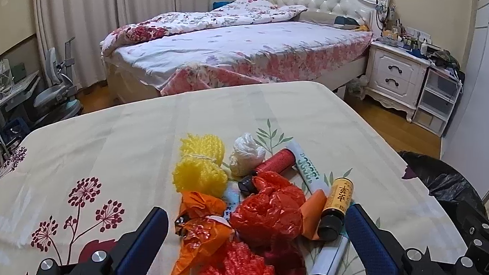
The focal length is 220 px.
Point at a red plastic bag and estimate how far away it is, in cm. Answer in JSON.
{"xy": [269, 214], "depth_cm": 16.0}
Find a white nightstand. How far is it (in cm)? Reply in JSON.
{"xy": [396, 73], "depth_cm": 146.1}
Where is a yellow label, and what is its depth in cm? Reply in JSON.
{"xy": [339, 199], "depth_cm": 18.9}
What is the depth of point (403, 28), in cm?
148.8
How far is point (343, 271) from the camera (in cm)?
15.7
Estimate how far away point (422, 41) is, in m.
1.395
